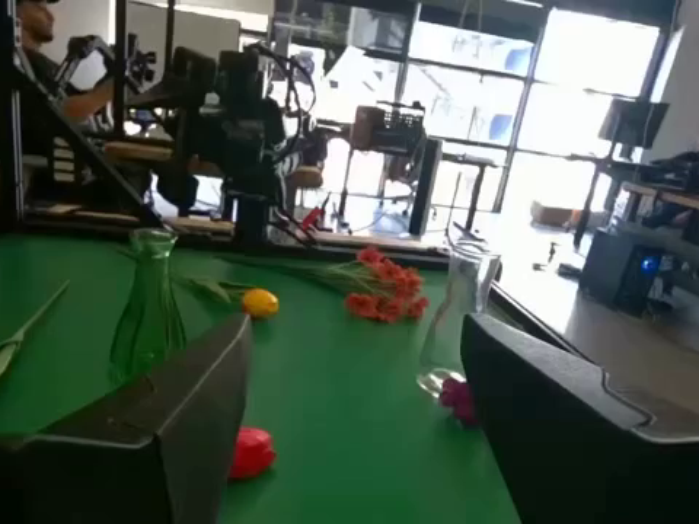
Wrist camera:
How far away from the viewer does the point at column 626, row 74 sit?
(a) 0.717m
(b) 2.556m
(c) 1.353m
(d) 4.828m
(d) 4.828m
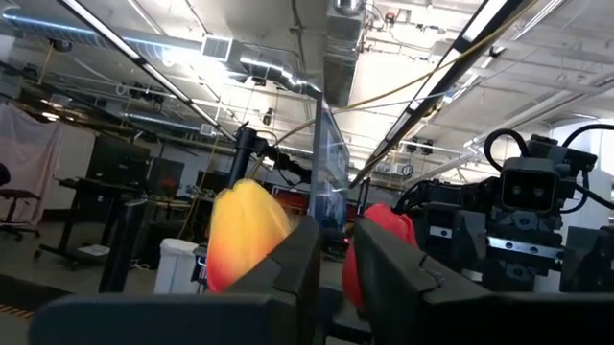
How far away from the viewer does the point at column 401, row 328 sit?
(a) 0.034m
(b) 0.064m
(b) 0.064m
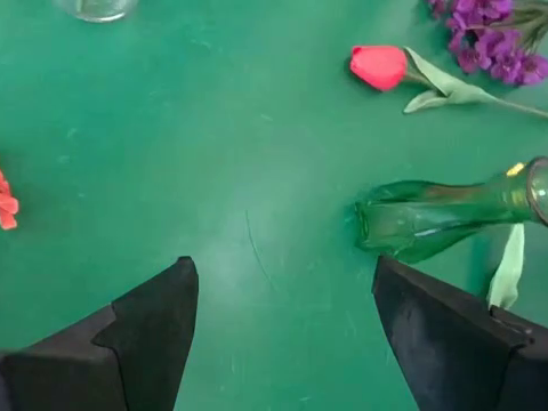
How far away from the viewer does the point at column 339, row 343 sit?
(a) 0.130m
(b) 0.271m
(b) 0.271m
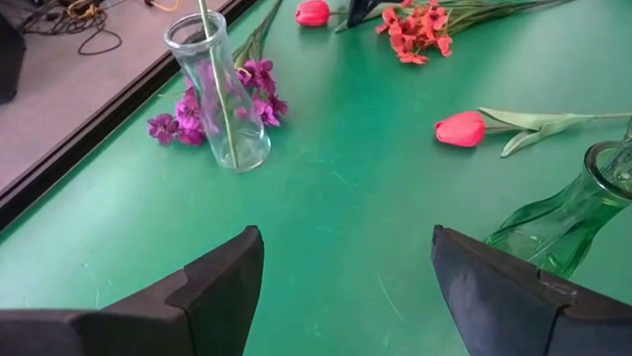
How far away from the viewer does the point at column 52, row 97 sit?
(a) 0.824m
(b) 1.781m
(b) 1.781m
